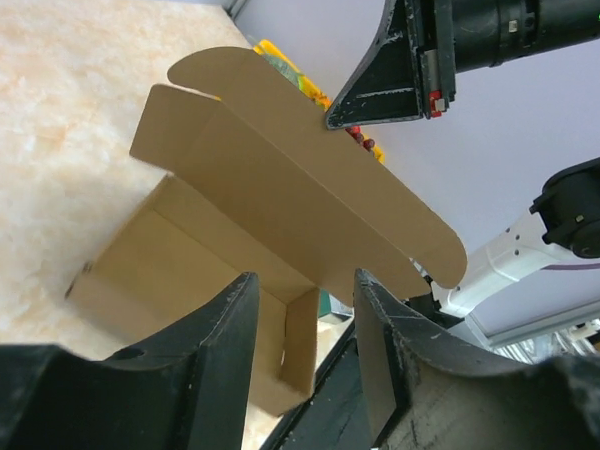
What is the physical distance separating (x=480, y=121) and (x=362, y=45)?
29.8cm

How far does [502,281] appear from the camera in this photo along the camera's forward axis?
20.23 inches

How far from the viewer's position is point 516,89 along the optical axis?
2.408ft

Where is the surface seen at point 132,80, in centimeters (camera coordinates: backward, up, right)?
(-61.3, 22.7, -26.3)

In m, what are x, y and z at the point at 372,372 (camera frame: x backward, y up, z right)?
(-0.097, -0.037, 0.018)

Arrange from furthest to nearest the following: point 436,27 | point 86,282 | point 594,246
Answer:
1. point 594,246
2. point 86,282
3. point 436,27

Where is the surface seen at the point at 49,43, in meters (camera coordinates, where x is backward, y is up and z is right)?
(-0.545, 0.254, -0.350)

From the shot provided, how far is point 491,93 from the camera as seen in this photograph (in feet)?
2.487

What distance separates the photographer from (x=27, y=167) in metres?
0.442

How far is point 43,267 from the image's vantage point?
1.322ft

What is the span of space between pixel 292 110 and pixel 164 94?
0.111 m

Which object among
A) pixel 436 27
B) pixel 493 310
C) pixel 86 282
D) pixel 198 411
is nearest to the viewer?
pixel 198 411

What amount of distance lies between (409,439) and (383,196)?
0.309 metres

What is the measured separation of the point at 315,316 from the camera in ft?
1.649

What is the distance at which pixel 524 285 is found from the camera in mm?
847

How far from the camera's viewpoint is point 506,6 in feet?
0.851

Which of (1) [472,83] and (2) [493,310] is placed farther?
(2) [493,310]

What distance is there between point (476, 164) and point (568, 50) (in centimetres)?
24.9

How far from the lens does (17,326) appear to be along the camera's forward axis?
1.195 feet

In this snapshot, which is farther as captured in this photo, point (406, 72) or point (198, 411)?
point (406, 72)

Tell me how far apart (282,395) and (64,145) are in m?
0.400

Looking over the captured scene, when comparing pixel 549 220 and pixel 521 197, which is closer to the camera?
pixel 549 220

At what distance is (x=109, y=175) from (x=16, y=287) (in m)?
0.180
